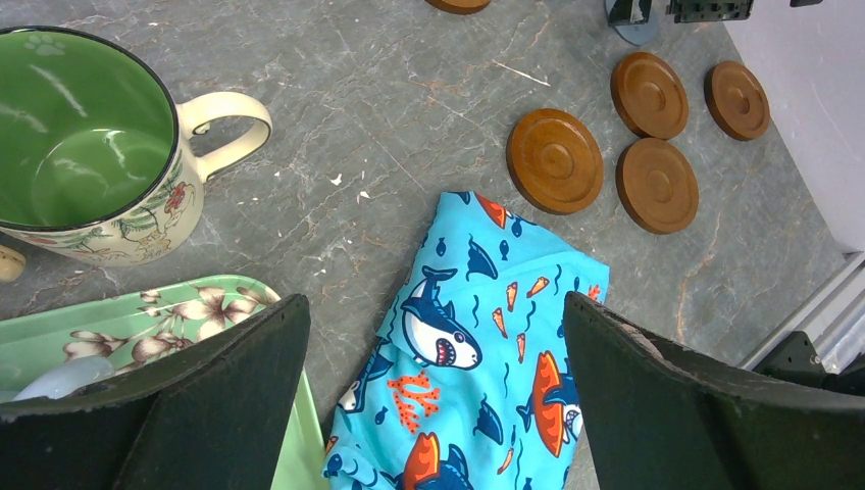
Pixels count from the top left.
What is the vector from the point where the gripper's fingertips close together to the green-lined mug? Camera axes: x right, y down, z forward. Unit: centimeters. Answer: (-22.5, -6.4, 14.5)
